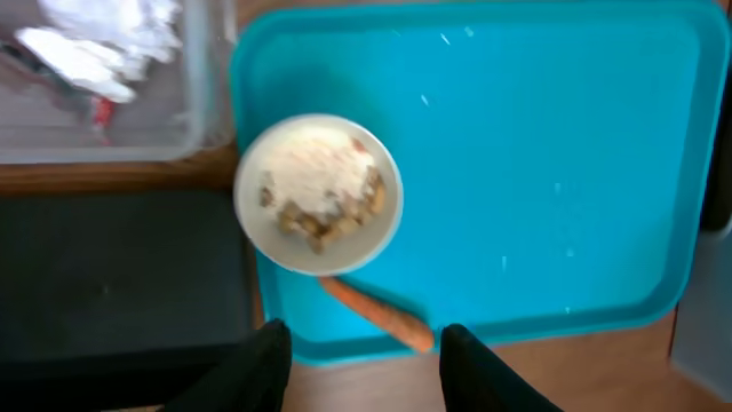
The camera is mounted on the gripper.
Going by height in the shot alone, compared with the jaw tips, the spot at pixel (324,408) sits lower.
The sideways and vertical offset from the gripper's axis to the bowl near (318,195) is 4 centimeters to the left and 5 centimeters down.
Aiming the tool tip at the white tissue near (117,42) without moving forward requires 16 centimeters to the left and 6 centimeters up.
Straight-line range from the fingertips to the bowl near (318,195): 21 centimeters.
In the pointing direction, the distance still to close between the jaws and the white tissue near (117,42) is 19 centimeters.
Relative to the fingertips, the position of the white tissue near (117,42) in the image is higher.
